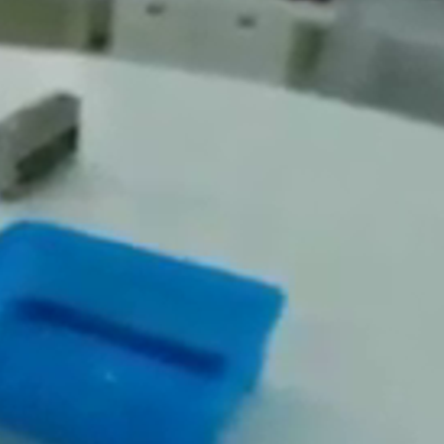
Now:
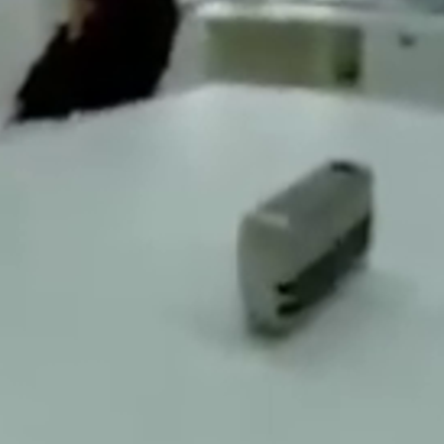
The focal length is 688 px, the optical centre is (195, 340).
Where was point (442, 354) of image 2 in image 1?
[120, 205]
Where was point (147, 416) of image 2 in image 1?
out of view
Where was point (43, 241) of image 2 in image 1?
out of view
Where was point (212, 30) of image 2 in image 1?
out of view
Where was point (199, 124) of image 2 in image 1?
out of view
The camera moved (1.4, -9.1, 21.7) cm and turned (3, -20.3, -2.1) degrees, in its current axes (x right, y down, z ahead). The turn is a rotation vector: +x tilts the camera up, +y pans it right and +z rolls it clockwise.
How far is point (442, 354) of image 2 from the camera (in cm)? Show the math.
Match in image 1: (120, 205)
Lens distortion: too large to triangulate
Estimated depth ≈ 35.0 cm
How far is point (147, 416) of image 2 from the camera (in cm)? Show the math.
Match in image 1: out of view, so can't triangulate
Estimated depth ≈ 31.7 cm
